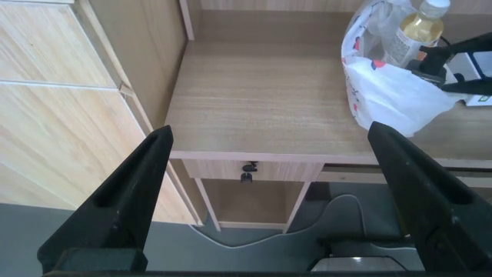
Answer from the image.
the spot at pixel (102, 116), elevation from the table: 3.6 centimetres
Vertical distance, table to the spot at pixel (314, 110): 0.0 centimetres
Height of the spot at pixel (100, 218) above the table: 31.6 centimetres
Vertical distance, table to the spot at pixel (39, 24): 21.2 centimetres
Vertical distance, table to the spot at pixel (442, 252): 30.9 centimetres
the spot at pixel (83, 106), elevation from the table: 5.9 centimetres
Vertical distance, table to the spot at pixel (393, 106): 7.4 centimetres
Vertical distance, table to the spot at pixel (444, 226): 31.5 centimetres
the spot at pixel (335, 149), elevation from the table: 0.0 centimetres
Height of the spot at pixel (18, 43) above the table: 18.1 centimetres
